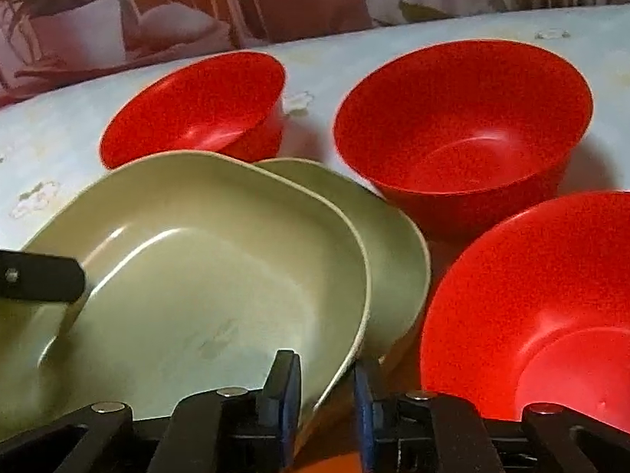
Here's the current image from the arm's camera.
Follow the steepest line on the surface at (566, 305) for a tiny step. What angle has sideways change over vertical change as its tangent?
33°.
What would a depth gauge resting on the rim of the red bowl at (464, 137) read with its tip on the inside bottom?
45 millimeters.
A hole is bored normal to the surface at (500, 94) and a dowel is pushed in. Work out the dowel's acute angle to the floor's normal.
62°.
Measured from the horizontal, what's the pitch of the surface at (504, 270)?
61°.
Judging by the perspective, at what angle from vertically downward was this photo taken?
48°.
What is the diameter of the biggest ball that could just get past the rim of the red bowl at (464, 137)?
111 millimeters.
